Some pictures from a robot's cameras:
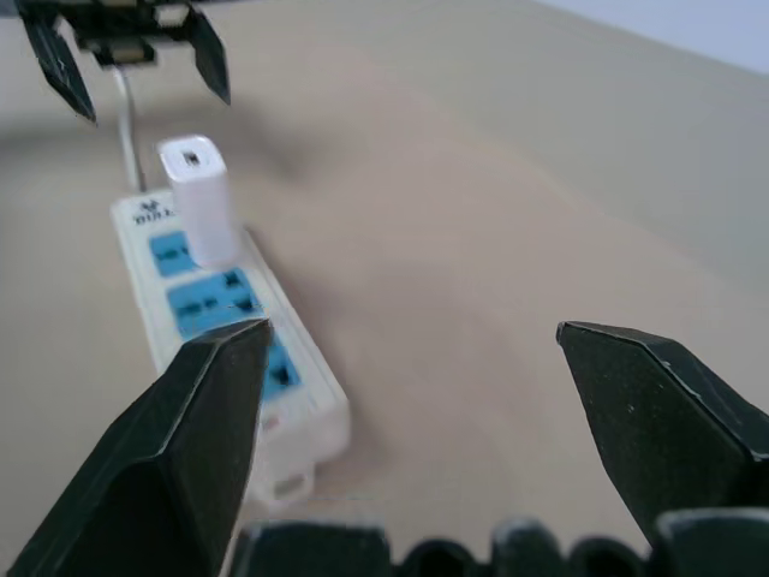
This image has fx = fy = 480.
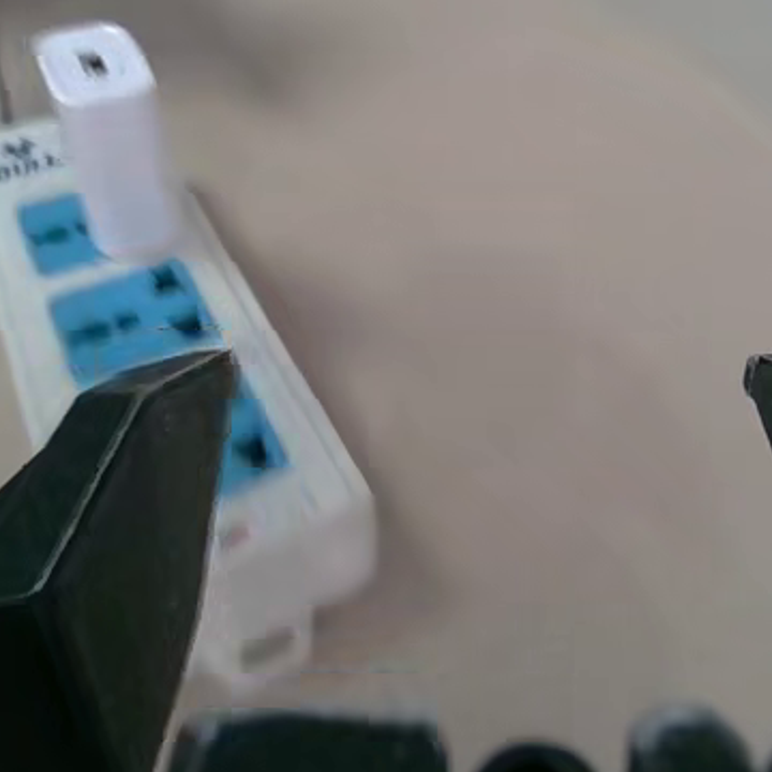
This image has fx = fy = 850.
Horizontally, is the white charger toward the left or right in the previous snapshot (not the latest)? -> left
